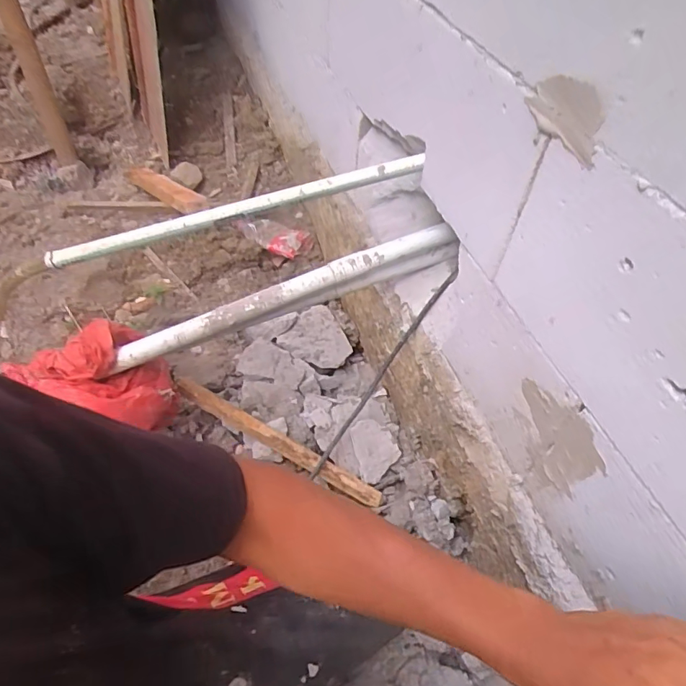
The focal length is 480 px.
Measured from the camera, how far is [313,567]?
0.360 metres

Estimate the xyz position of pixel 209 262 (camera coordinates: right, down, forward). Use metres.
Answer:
(-0.320, -0.193, 1.150)

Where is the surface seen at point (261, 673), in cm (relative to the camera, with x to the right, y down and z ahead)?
(-8.9, 35.8, 52.0)

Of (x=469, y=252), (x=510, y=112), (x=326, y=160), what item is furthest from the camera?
(x=326, y=160)

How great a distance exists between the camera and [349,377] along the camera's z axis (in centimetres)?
99.4

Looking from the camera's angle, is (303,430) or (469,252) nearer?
(469,252)

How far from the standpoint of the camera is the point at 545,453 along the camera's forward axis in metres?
0.539

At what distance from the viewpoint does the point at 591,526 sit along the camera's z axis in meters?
0.495

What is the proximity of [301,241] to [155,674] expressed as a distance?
93.8 centimetres

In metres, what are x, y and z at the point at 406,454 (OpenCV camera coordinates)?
(0.113, 0.199, 0.859)

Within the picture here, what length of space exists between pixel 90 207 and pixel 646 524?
1400 mm

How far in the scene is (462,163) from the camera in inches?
22.38

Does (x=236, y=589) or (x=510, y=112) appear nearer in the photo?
(x=510, y=112)

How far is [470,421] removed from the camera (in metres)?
0.669

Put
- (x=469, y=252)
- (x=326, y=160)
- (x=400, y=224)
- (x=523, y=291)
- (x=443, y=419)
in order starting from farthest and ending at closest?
(x=326, y=160), (x=400, y=224), (x=443, y=419), (x=469, y=252), (x=523, y=291)

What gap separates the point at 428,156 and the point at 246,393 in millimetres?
522

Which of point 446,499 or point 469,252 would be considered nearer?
point 469,252

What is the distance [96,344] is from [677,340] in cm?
64.2

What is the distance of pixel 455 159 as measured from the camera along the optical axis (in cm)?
58.0

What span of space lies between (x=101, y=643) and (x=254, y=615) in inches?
6.00

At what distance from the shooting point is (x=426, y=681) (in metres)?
0.661

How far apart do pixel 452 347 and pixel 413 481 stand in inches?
9.86

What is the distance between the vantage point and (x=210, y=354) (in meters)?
0.960
